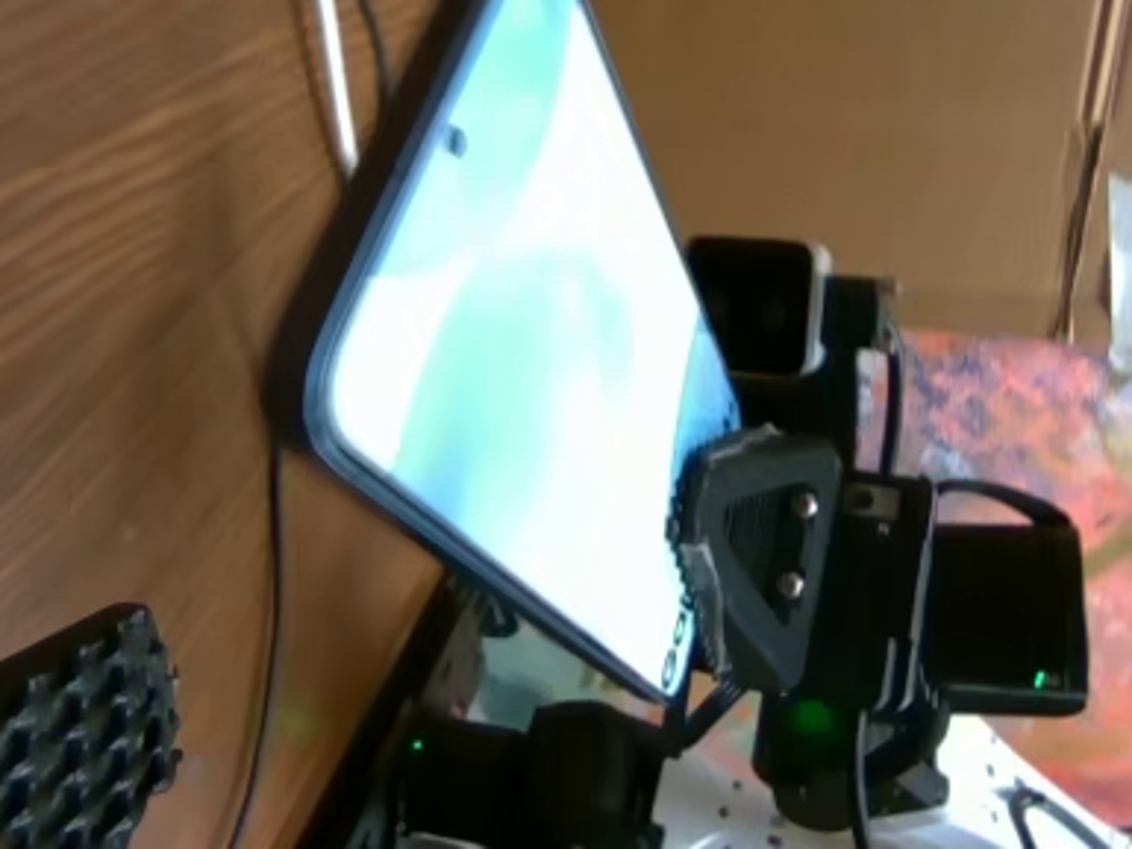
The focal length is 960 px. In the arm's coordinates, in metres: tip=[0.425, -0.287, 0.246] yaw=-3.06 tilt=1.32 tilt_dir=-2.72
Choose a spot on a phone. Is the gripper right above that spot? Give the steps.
Phone: pixel (521, 392)
Going straight down, the gripper lands: left of the picture
Offset right in the picture: about 0.033 m
Offset up in the picture: about 0.019 m
Picture right, in the arm's axes = (cos(yaw), sin(yaw)) = (cos(-3.06), sin(-3.06)) = (-0.997, -0.082)
Picture up, in the arm's axes = (-sin(yaw), cos(yaw)) = (0.082, -0.997)
Move = offset right * picture right + offset up * picture up = 0.033 * (-0.997, -0.082) + 0.019 * (0.082, -0.997) = (-0.031, -0.022) m
Target = tip + move = (0.425, -0.287) + (-0.031, -0.022) = (0.394, -0.309) m
Distance to move = sqrt((-0.031)^2 + (-0.022)^2) = 0.038 m
Lined up (within 0.02 m)? 0.038 >= 0.02, so no
